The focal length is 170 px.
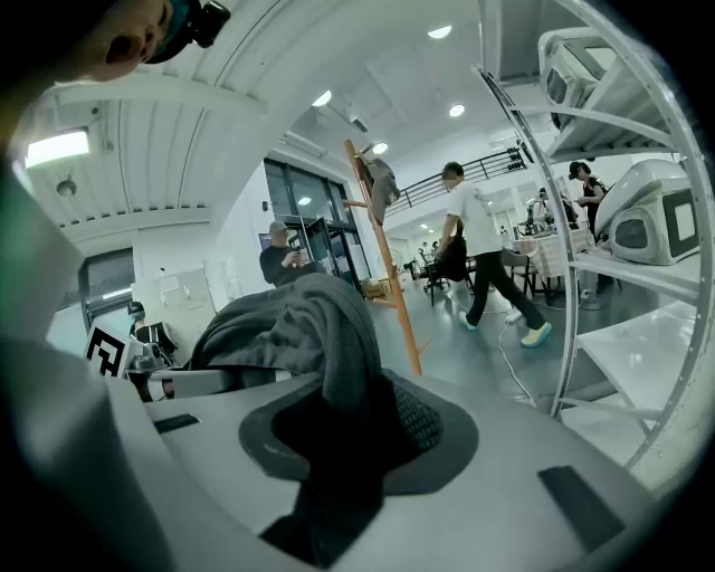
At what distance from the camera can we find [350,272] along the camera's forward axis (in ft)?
17.369

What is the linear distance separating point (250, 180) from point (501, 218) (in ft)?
22.984

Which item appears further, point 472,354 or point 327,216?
point 327,216

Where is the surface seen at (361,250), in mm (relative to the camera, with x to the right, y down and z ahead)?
(69, -1321, 6052)

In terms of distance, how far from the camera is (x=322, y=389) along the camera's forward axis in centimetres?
8.3

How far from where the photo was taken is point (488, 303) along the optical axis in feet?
6.898

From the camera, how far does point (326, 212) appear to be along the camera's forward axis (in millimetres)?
4963

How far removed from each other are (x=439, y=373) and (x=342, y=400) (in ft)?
4.706

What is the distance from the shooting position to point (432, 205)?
5.361 metres

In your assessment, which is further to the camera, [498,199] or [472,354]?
[498,199]

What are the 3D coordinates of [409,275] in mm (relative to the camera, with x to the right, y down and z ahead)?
(1974, -461, 6506)

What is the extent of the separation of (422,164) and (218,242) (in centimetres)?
638.8

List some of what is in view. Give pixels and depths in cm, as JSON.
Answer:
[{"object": "slanted pole", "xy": [388, 261], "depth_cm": 58.5}]

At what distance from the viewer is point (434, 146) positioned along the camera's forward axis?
4534mm

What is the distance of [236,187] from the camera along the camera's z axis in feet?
5.429

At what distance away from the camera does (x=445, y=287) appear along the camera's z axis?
153.55 inches

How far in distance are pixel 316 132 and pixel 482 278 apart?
526.2cm

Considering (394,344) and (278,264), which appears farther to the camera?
(394,344)
